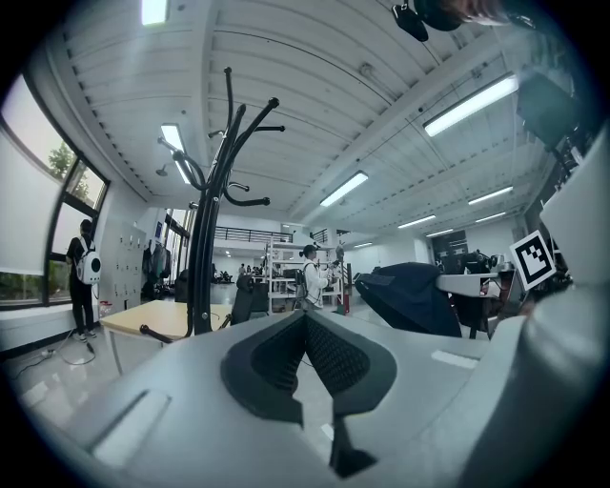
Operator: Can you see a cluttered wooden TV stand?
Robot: no
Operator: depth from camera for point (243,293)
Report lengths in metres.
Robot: 1.37
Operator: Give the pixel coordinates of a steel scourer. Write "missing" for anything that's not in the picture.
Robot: missing
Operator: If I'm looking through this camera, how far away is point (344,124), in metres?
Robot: 1.44
